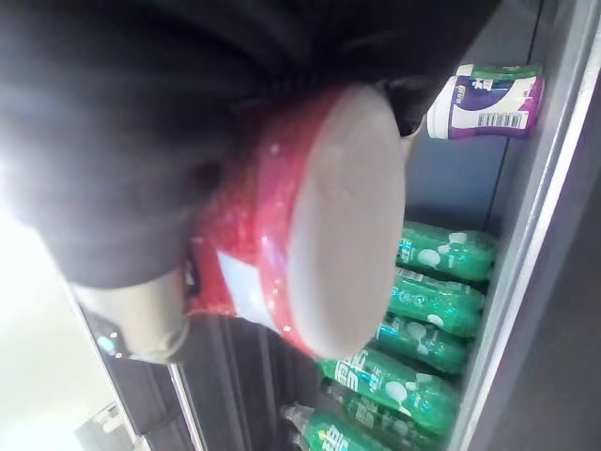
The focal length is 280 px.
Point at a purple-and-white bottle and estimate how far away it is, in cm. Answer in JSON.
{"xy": [472, 107], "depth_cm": 26.4}
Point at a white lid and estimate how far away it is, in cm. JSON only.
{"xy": [437, 121], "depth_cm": 28.5}
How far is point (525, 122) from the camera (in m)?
0.243
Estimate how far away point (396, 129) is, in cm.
8.0
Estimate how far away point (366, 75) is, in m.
0.068
